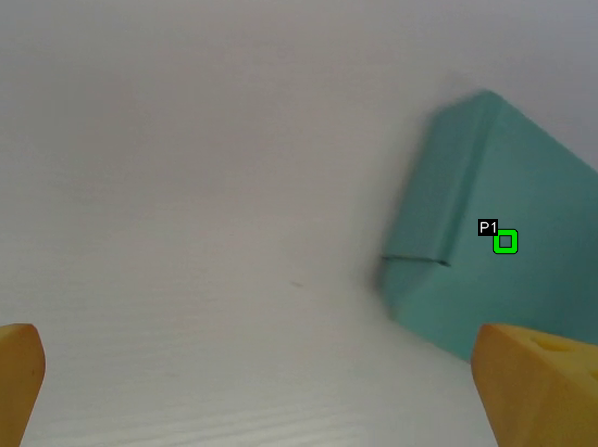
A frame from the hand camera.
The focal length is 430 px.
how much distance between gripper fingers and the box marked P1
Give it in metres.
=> 0.170 m
